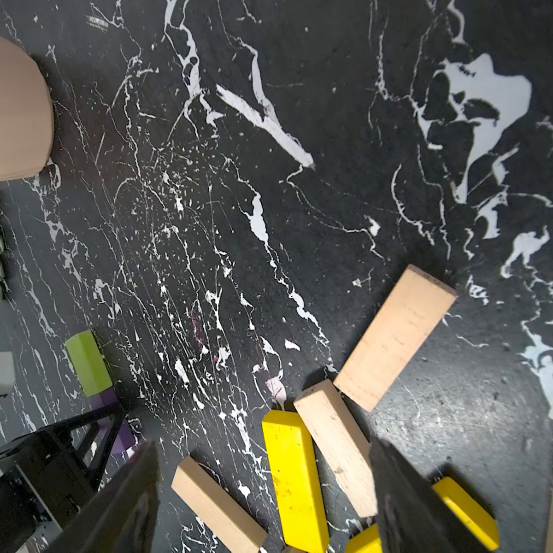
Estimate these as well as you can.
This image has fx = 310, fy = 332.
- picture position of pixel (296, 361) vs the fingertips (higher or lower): higher
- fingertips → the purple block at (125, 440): 0.275 m
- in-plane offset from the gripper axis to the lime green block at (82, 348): left by 0.186 m, then down by 0.107 m
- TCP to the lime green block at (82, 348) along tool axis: 0.184 m
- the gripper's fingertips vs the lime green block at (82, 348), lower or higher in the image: lower
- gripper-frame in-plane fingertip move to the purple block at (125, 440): left by 0.143 m, then down by 0.184 m
